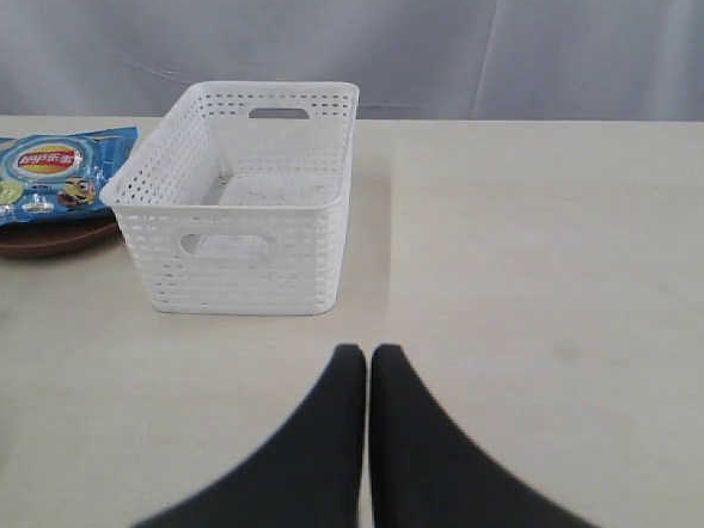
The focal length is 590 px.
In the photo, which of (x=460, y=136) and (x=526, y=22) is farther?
(x=526, y=22)

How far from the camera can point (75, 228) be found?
475mm

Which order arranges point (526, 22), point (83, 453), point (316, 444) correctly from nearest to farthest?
point (316, 444) < point (83, 453) < point (526, 22)

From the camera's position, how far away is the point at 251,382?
14.14 inches

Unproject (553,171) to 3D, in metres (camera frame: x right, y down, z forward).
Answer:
(0.193, -0.089, 0.562)

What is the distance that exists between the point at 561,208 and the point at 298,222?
0.270 metres

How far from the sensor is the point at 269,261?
367 millimetres

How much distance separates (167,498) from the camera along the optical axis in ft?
0.987

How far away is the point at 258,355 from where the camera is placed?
0.377 meters

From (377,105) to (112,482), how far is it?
2.760 ft

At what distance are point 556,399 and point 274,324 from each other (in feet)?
0.598

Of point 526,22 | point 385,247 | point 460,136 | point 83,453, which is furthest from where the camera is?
point 526,22

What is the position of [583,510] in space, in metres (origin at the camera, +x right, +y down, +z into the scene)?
(0.112, 0.119, 0.292)

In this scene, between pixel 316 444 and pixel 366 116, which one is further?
pixel 366 116

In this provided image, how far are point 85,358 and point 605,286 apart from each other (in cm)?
35.5

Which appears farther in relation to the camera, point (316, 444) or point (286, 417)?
point (286, 417)

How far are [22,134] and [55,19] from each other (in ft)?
1.387

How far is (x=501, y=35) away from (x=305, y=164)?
541 millimetres

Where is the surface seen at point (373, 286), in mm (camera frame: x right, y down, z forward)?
(16, 16, 429)

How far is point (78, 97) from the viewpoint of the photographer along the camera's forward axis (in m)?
1.039

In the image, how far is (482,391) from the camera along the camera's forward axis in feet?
1.152

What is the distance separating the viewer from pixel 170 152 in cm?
45.0

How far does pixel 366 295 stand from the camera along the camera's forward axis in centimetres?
42.1
